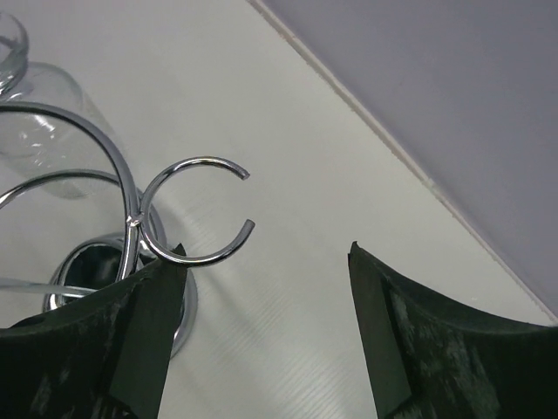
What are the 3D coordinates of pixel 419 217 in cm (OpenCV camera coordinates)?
(16.7, 0.8, 41.1)

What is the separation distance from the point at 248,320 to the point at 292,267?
0.241ft

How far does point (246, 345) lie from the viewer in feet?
1.150

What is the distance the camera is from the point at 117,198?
38.2 cm

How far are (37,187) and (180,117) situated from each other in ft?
0.578

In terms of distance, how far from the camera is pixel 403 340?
0.273ft

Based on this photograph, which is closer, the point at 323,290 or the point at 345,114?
the point at 323,290

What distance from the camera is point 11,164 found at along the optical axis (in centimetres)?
38.1

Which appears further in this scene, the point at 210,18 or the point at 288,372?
the point at 210,18

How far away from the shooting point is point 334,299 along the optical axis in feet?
1.223

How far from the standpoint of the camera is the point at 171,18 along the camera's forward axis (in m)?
0.463

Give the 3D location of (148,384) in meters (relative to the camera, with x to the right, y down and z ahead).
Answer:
(-0.042, 0.055, 0.108)

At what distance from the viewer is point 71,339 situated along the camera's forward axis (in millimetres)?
70

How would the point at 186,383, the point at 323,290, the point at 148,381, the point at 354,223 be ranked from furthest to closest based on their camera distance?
the point at 354,223, the point at 323,290, the point at 186,383, the point at 148,381

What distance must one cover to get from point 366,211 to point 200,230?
0.193m

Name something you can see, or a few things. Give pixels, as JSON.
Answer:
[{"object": "empty open ring", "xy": [196, 214]}]

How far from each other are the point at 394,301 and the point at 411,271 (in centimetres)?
32.7

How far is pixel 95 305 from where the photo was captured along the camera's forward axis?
89 mm
